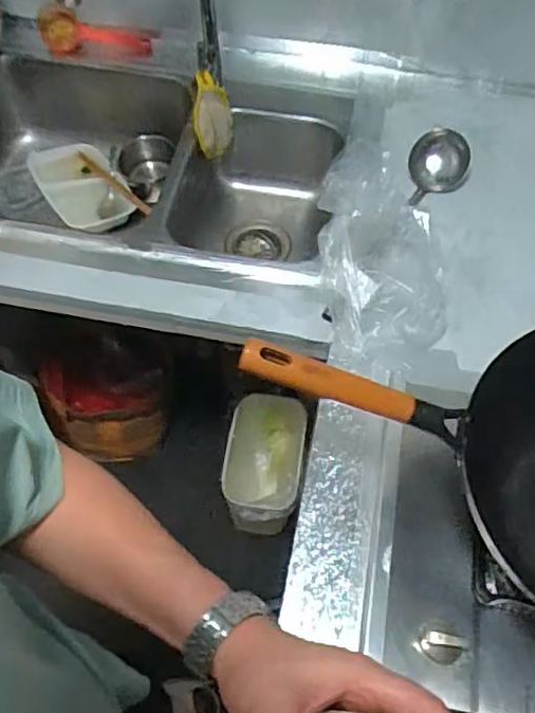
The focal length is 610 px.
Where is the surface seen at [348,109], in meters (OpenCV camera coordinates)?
(0.134, -0.410, 1.042)

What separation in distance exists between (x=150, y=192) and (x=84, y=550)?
917 millimetres

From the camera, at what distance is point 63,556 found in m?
0.410

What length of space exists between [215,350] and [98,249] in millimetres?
545

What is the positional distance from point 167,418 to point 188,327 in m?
0.666

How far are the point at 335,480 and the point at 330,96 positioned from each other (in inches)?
26.91

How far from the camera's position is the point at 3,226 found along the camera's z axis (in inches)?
35.67

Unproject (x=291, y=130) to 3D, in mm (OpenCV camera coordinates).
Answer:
(41, -395, 1093)

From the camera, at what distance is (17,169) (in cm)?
116.3

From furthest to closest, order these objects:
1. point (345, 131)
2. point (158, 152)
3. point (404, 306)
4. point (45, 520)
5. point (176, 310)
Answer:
point (158, 152) > point (345, 131) > point (176, 310) > point (404, 306) > point (45, 520)

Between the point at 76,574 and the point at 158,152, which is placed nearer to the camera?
the point at 76,574

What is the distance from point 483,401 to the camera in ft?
2.139

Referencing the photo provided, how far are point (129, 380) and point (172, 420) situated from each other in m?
0.144

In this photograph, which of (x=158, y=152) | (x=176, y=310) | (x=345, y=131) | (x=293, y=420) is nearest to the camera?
(x=176, y=310)

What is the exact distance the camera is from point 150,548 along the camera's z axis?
40.3 cm

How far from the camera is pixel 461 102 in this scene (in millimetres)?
1072

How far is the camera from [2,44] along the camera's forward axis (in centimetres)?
114.2

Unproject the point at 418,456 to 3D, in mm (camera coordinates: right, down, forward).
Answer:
(175, 117, 711)

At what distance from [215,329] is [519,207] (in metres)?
0.487

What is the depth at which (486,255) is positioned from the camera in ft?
2.920

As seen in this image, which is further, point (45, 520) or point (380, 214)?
point (380, 214)

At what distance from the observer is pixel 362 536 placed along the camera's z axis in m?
0.676
